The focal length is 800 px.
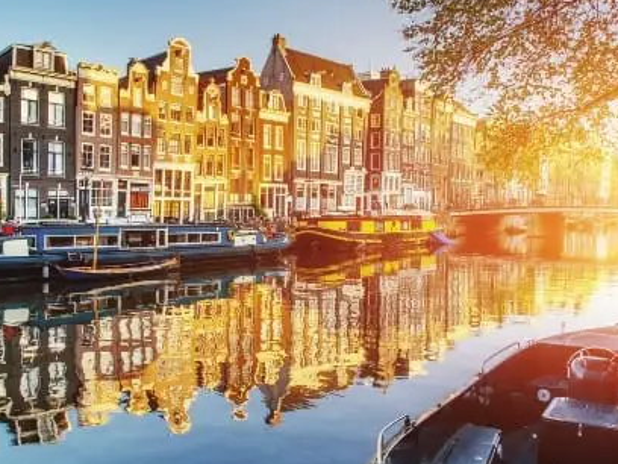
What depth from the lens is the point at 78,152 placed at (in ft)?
198

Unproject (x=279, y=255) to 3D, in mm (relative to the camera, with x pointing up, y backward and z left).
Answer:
(-1754, -59042, 2183)

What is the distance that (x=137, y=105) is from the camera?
64.8 metres

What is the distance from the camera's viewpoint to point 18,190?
57.2m

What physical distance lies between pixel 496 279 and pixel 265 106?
1364 inches

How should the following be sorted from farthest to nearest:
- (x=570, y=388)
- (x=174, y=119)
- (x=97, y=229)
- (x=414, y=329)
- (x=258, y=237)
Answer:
(x=174, y=119) > (x=258, y=237) > (x=97, y=229) > (x=414, y=329) > (x=570, y=388)

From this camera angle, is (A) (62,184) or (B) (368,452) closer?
(B) (368,452)

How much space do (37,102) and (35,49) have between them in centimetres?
373

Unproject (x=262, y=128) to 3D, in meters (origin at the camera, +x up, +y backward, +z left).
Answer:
(9.91, -77.45, 4.44)

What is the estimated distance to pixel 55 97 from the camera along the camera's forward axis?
59.1 m

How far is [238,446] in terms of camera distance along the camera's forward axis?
15665mm

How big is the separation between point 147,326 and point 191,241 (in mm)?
22576

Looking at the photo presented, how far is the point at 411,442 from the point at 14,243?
1362 inches

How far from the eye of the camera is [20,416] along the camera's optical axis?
1734 centimetres

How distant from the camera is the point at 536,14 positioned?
15.0 meters

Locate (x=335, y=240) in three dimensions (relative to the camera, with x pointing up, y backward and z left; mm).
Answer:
(-713, -65845, -2167)

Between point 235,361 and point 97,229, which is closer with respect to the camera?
point 235,361

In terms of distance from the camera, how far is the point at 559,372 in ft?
50.4

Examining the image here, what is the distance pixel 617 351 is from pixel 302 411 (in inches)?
279

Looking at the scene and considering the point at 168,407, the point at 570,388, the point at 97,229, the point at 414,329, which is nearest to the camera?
the point at 570,388

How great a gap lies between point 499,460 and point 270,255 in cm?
4591

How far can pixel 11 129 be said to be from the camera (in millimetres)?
56175

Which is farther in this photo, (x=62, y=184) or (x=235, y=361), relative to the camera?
(x=62, y=184)
